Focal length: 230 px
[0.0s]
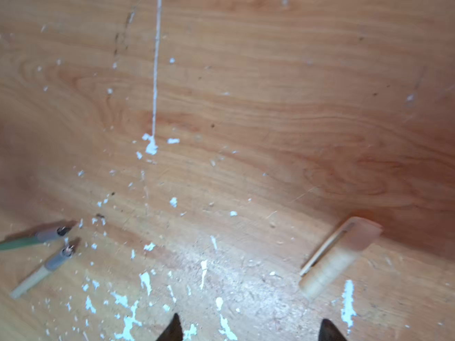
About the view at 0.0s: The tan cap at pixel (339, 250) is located 7 centimetres from the end effector's fingertips.
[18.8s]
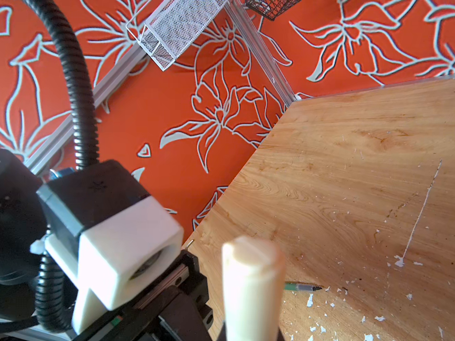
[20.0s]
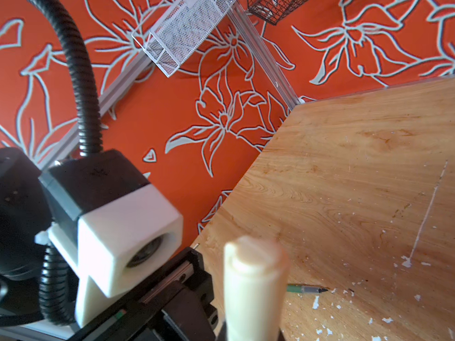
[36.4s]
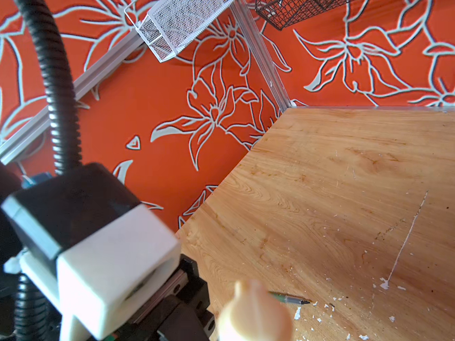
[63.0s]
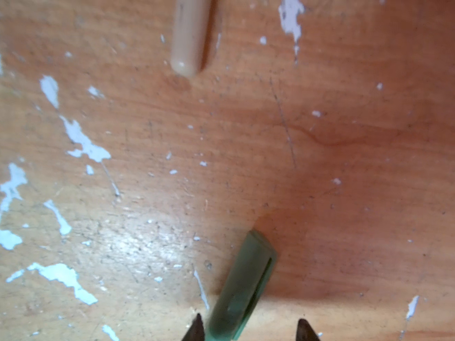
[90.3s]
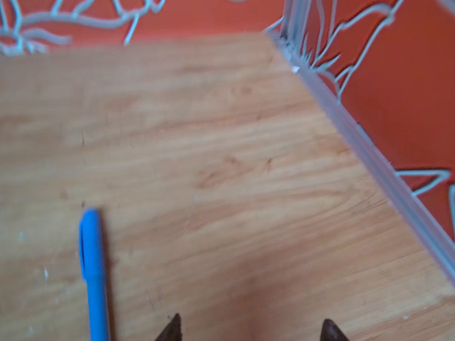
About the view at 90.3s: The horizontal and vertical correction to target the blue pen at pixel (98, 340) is 10 centimetres to the left and 5 centimetres down.
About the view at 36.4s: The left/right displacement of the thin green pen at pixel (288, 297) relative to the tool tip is 7 centimetres to the right.
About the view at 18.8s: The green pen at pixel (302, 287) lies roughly 32 centimetres from the fingertips.
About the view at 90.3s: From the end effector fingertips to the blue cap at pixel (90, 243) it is 15 centimetres.
